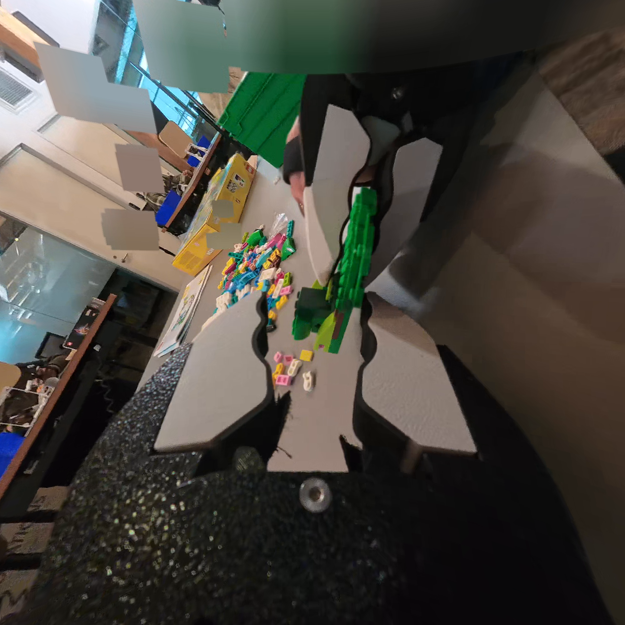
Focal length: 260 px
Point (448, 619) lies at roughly 3.7 cm from the camera.
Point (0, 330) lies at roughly 273.9 cm from the camera.
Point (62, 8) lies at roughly 317.7 cm from the camera.
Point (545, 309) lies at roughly 11.4 cm from the camera.
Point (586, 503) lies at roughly 8.4 cm from the camera.
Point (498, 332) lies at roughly 12.3 cm from the camera.
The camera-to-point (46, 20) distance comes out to 326.6 cm.
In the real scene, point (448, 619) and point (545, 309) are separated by 12.1 cm, point to point.
